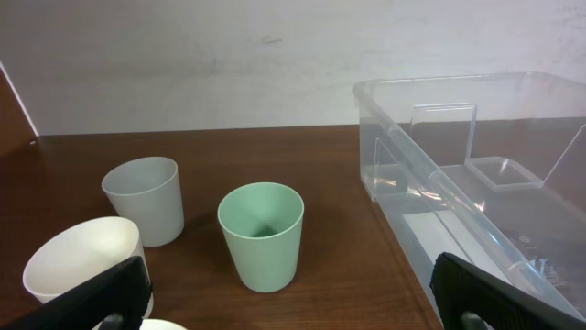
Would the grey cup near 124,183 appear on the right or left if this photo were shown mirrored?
Right
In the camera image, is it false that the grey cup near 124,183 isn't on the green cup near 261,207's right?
No
